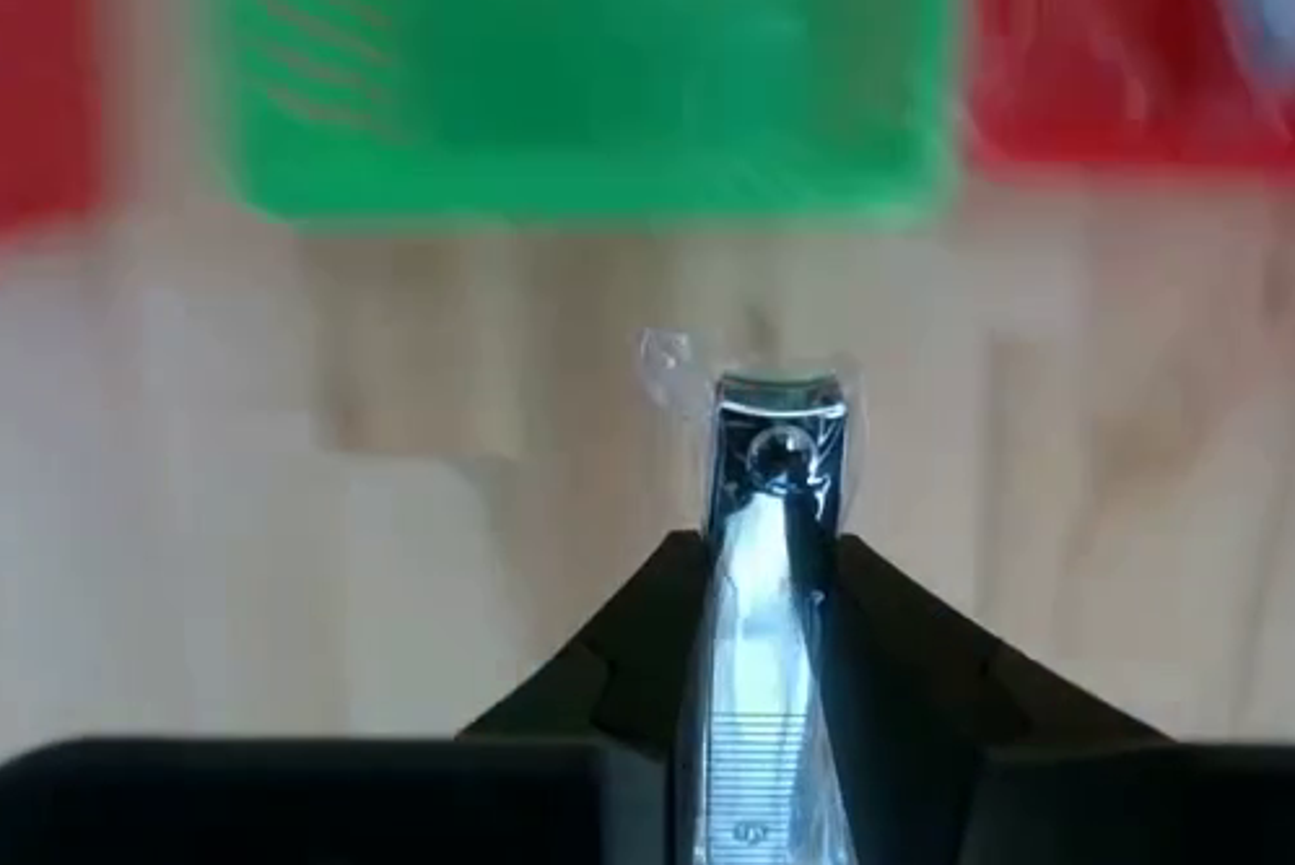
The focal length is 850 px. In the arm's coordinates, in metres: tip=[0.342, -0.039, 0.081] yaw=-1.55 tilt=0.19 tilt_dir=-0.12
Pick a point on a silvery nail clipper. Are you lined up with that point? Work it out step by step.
Silvery nail clipper: at (766, 606)
Spot straight below the gripper: (763, 567)
Gap right in the picture ≈ -0.001 m
Gap up in the picture ≈ 0.000 m
Picture right, in the arm's axes = (cos(yaw), sin(yaw)) = (cos(-1.55), sin(-1.55)) = (0.021, -1.000)
Picture up, in the arm's axes = (-sin(yaw), cos(yaw)) = (1.000, 0.021)
Move = gap right × picture right + gap up × picture up = -0.001 × (0.021, -1.000) + 0.000 × (1.000, 0.021) = (0.000, 0.001) m
New position = tip + move = (0.342, -0.039) + (0.000, 0.001) = (0.342, -0.038) m
Distance to move = √(0.000² + 0.001²) = 0.001 m
Lined up (within 0.02 m)? 0.001 < 0.02, so yes
